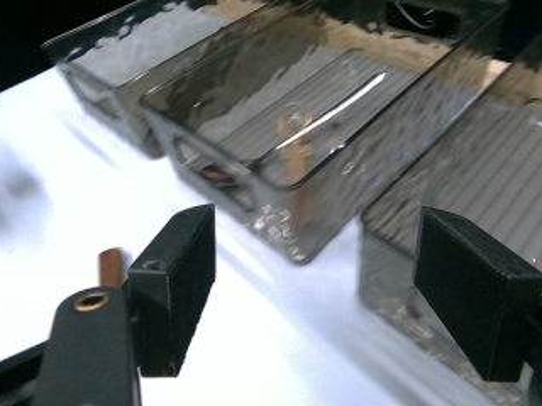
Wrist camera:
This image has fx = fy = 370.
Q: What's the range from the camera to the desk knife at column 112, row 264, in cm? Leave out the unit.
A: 25.4
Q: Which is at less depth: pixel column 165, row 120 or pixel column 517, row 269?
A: pixel column 517, row 269
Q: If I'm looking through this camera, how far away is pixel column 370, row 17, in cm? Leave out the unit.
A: 37.9
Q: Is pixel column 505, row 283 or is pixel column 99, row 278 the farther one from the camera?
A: pixel column 99, row 278
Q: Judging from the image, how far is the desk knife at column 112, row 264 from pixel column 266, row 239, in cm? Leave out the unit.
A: 10.8
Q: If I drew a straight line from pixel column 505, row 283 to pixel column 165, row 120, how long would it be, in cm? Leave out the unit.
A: 22.5
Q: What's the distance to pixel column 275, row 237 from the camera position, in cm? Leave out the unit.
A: 23.7
